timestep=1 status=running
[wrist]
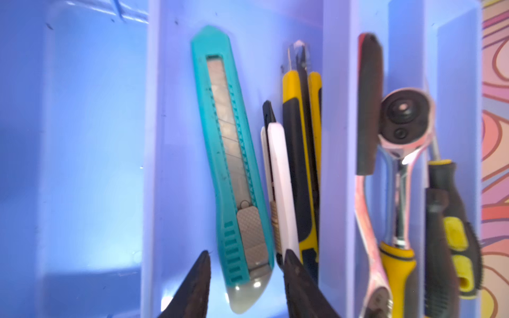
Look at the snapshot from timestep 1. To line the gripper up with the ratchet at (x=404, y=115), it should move 9.0 centimetres to the right and 6.3 centimetres up.
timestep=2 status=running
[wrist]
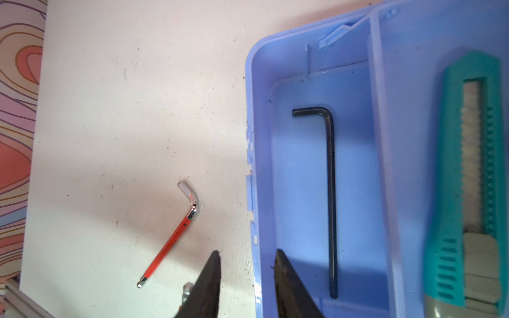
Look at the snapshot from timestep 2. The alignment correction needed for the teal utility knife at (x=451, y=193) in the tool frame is 12.5 centimetres to the right and 2.3 centimetres up.
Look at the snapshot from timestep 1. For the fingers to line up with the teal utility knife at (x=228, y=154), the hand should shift 0.8 centimetres to the left.
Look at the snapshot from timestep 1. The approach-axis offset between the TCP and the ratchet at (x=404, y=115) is 3.4 centimetres.
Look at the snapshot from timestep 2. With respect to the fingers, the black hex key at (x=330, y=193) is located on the right.
